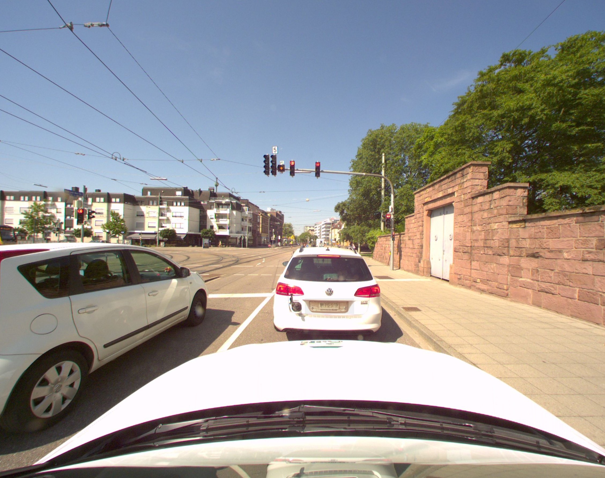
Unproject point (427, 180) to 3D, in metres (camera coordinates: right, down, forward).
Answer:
(7.55, -3.49, 15.23)

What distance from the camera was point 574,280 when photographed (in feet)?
14.6

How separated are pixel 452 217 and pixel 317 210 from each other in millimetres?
49286

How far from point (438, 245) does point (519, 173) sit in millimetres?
5692

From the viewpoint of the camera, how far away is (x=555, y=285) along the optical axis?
4.83 metres

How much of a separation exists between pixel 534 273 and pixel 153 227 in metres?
74.6

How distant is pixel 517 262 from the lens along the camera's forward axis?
5.81 metres

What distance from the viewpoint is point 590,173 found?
10574mm

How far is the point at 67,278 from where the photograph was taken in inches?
97.7

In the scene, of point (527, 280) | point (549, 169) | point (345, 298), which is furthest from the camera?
point (549, 169)

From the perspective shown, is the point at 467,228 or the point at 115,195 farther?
the point at 115,195

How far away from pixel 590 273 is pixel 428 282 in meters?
5.10

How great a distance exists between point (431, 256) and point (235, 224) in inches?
2598

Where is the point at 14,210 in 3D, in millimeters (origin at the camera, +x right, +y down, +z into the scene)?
(-68094, -6545, 66399)

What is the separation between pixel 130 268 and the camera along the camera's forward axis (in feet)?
11.3

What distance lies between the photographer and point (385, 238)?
59.8 ft

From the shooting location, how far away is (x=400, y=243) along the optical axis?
14.7 meters

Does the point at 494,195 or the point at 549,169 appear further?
the point at 549,169

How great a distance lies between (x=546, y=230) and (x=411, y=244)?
7.72m

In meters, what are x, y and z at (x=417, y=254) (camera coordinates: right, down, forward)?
(5.44, 0.73, 11.93)

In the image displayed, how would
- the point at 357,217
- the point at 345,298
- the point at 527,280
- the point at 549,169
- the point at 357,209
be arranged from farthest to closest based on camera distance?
the point at 357,217, the point at 357,209, the point at 549,169, the point at 527,280, the point at 345,298

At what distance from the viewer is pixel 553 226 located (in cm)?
486

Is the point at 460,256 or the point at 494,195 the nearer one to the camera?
the point at 494,195
